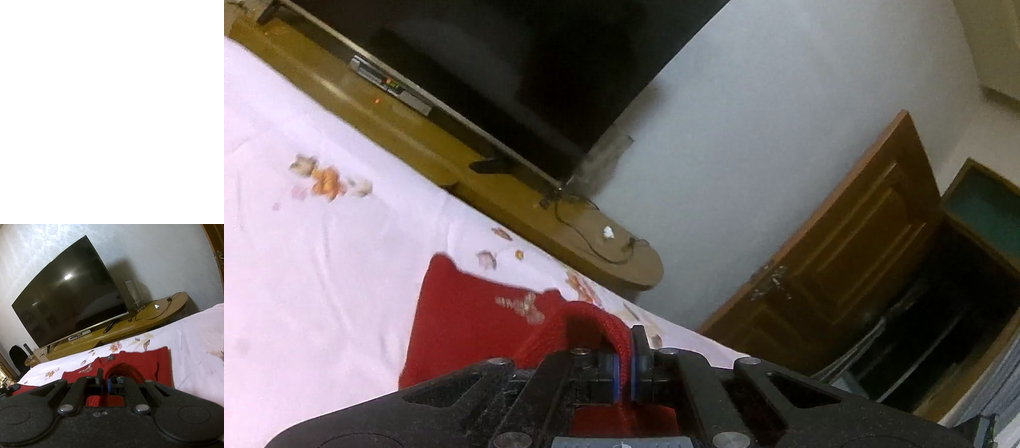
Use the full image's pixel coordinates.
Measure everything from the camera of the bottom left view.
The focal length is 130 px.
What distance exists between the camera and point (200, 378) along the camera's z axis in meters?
0.252

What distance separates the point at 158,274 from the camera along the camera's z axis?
0.995 meters

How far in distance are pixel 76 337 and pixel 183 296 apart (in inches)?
41.79

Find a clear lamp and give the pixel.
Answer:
(134, 293)

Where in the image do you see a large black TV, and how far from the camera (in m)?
[72, 303], 1.043 m

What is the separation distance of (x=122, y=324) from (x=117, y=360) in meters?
0.554

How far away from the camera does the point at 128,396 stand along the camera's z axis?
7.0cm

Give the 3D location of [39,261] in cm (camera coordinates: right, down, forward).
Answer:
(-80.3, -86.4, 110.7)

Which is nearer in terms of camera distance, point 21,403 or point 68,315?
point 21,403

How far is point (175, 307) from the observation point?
2.725 feet

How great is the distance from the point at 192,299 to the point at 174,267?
0.336 metres

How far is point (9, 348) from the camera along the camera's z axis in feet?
7.065

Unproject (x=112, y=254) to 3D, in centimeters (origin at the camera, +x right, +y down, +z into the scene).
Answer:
(1.3, -73.0, 99.2)

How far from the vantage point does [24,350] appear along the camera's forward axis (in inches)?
78.08

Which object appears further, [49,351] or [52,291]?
[49,351]

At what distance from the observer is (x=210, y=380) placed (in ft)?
0.752

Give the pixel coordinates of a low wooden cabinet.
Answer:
(122, 331)

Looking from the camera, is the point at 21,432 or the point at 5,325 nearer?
the point at 21,432

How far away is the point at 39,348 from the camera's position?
1.766 m

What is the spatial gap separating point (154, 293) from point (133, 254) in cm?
40.2
